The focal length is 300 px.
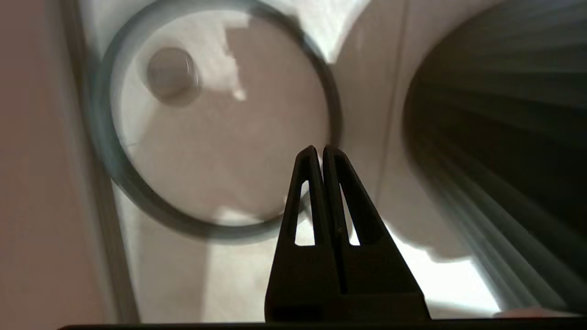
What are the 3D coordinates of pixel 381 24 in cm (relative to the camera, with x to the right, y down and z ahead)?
(7.6, -12.6, 26.1)

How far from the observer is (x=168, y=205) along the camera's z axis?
33.9 cm

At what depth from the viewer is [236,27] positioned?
272 mm

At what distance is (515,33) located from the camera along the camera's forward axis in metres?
0.239

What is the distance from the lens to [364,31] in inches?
10.38

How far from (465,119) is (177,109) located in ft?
0.883

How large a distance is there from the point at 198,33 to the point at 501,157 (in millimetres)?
283

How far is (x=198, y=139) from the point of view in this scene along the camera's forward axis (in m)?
0.310

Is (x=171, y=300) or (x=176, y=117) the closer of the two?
(x=176, y=117)

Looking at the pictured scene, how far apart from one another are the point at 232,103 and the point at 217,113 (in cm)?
1.9

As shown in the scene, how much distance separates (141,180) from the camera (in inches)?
13.03

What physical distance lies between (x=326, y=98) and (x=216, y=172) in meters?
0.139

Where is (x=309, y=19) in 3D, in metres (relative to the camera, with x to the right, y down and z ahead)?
(0.014, -0.132, 0.264)

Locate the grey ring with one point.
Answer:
(110, 165)

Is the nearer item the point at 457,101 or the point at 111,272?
the point at 457,101

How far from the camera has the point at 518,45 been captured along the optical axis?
23.9 cm

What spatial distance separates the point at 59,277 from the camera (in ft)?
1.034
